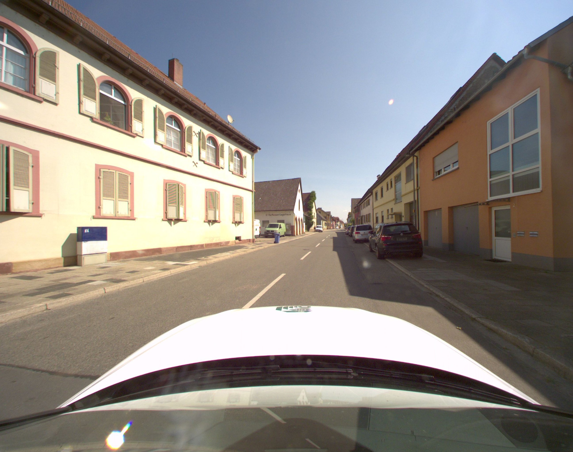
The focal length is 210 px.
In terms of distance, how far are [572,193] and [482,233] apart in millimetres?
3049

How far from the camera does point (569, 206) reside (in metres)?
6.06

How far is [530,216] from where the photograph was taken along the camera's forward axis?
6.72 meters

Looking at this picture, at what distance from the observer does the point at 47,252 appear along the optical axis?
702 centimetres

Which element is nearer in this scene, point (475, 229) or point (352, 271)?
point (352, 271)

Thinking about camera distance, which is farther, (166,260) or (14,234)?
(166,260)

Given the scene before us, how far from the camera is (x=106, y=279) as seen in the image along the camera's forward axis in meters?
5.77

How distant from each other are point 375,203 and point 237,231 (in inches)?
815

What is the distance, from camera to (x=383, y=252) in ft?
30.7

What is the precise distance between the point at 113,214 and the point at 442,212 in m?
16.0

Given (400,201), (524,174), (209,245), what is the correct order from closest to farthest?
(524,174) → (209,245) → (400,201)

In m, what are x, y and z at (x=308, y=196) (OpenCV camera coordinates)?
(5.12, -8.03, 61.16)

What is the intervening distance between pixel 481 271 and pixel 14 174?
48.2 ft

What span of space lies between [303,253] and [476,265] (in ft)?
24.0

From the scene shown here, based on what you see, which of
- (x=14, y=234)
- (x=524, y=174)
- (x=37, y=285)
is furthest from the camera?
(x=524, y=174)

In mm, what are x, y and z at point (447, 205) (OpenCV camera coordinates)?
(8388, -1021, 11467)

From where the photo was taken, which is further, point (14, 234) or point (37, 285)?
point (14, 234)

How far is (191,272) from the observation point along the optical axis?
23.7ft

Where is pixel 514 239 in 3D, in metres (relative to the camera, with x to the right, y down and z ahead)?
(7.64, 0.51, 7.31)

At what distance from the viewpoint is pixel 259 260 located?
959cm

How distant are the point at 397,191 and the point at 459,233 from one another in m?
10.5

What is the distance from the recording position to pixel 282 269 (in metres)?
7.61

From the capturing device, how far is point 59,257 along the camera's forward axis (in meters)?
7.30
